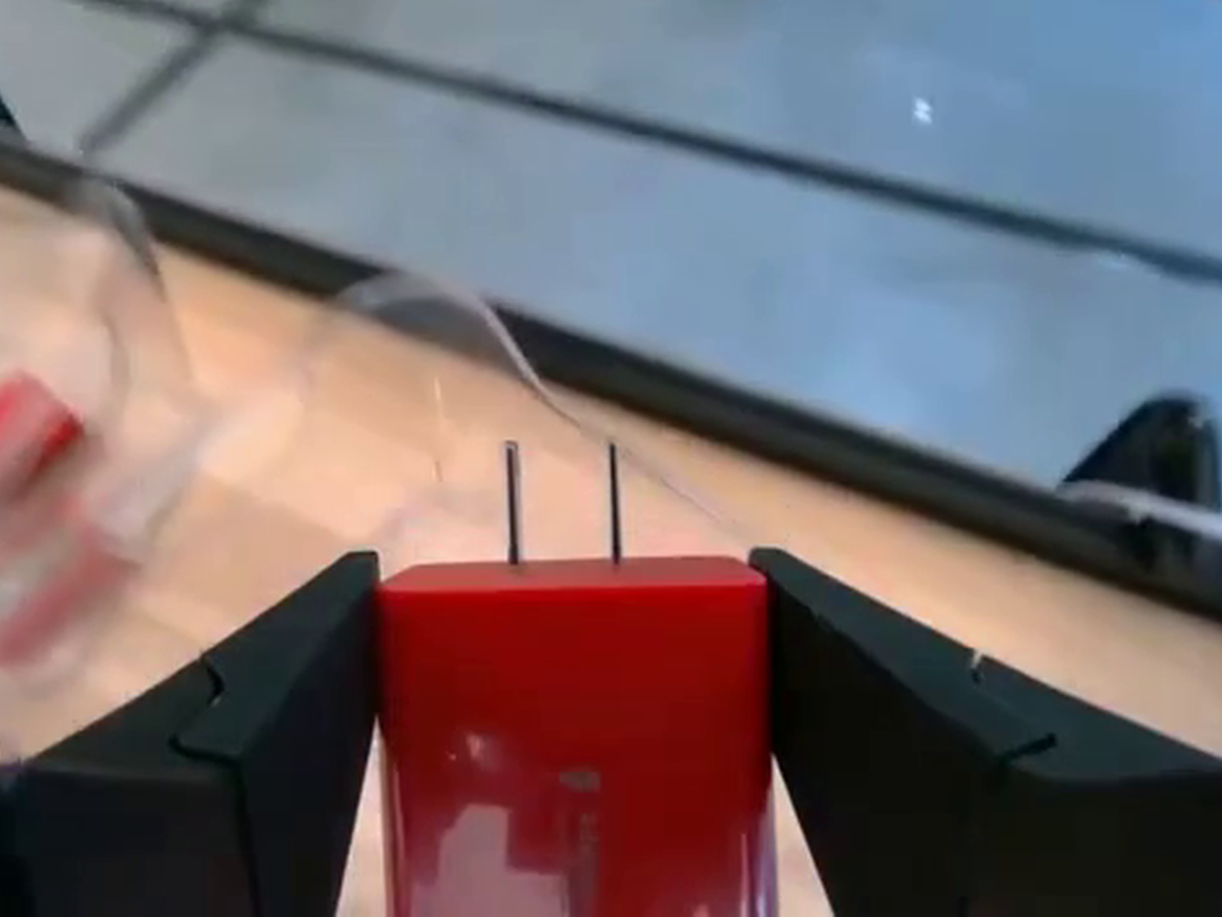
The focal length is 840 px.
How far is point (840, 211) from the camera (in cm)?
165.0
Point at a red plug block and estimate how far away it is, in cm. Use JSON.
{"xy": [576, 669], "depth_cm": 9.3}
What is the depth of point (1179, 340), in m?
1.441
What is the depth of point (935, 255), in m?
1.572
